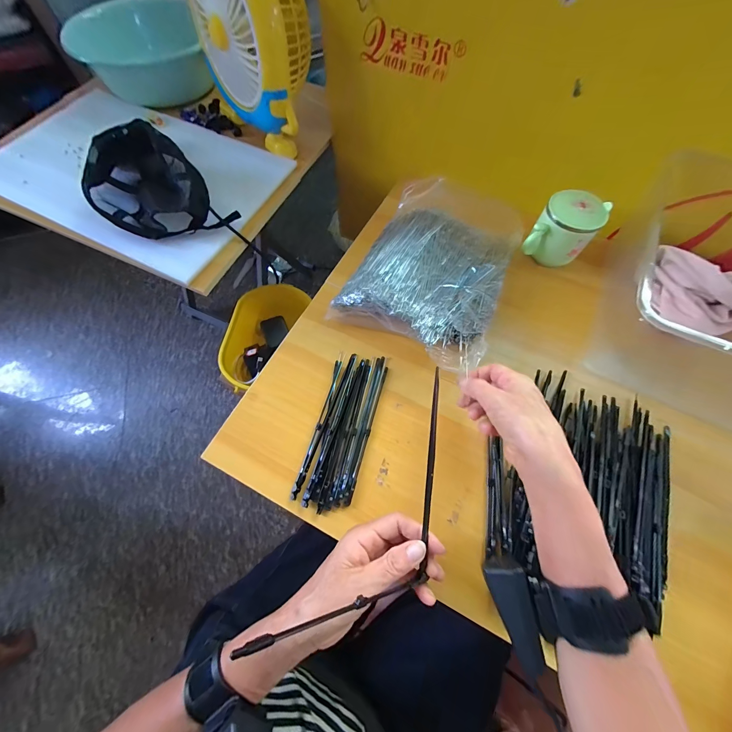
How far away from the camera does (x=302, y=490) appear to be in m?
0.350

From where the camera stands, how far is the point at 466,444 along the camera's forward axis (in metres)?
0.374

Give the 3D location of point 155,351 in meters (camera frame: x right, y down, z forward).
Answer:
(-0.686, -0.047, 1.005)

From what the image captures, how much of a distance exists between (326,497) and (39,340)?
3.994ft

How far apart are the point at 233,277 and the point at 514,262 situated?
95.8 centimetres

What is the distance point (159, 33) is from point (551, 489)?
3.679ft

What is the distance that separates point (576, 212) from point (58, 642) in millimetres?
1325

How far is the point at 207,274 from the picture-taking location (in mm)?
492

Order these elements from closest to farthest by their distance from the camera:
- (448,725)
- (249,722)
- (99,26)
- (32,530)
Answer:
(249,722), (448,725), (99,26), (32,530)

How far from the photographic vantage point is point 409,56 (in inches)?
17.41

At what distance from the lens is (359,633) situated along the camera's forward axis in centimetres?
44.7

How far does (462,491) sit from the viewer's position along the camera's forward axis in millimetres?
353

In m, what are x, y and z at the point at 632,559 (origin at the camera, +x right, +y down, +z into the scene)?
(0.268, 0.195, 0.310)

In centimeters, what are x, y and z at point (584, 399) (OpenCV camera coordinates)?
(27.7, 4.3, 39.1)

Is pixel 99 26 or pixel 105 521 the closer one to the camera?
pixel 99 26

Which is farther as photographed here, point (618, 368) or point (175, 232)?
point (175, 232)

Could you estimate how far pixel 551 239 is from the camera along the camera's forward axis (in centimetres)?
44.8

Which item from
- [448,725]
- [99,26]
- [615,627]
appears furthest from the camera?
[99,26]

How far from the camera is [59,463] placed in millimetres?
846

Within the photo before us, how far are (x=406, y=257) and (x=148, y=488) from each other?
0.903 metres

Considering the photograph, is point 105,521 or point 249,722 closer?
point 249,722

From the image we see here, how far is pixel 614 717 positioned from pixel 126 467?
1.047m

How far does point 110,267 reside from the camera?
1120mm
